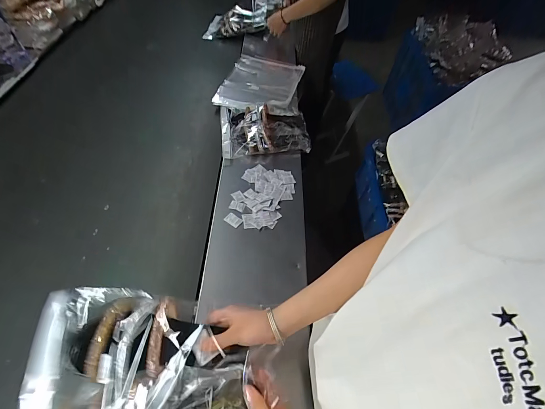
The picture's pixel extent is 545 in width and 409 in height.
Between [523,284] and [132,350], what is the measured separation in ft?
1.310

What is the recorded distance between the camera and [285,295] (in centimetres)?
67.9

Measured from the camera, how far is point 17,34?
1210 mm

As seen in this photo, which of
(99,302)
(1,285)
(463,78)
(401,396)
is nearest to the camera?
(401,396)

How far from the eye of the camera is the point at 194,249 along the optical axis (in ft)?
2.560

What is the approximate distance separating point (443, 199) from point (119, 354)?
39.6cm

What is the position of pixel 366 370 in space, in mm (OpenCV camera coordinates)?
(95, 171, 300)

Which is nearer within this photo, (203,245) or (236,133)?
(203,245)

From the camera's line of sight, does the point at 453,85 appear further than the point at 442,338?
Yes

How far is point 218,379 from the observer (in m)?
0.372

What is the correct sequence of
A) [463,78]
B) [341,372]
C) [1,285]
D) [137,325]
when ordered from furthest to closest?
1. [463,78]
2. [1,285]
3. [137,325]
4. [341,372]

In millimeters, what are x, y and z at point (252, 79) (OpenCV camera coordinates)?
(-79, -476, 1150)

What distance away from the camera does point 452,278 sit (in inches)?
8.70

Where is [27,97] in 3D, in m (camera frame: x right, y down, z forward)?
(-0.832, -0.361, 0.972)

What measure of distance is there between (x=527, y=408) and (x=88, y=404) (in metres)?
0.461

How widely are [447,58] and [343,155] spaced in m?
0.742

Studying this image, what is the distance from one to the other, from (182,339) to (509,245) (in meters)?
0.338

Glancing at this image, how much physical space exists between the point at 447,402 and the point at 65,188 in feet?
3.067

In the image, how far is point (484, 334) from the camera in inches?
8.04

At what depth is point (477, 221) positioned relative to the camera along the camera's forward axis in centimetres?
22.0

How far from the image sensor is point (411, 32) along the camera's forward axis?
78.45 inches

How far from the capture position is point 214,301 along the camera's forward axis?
65.7 centimetres

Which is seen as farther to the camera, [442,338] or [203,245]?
[203,245]
